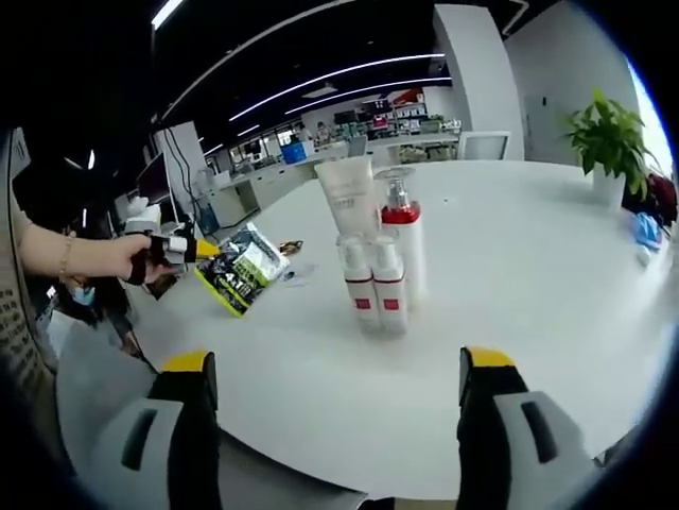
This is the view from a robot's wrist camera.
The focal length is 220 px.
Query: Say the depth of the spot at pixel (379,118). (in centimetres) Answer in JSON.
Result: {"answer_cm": 427.4}
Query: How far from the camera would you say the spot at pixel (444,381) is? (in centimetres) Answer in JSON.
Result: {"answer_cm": 17.1}
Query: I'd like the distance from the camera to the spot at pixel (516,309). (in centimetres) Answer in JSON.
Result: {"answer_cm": 20.3}
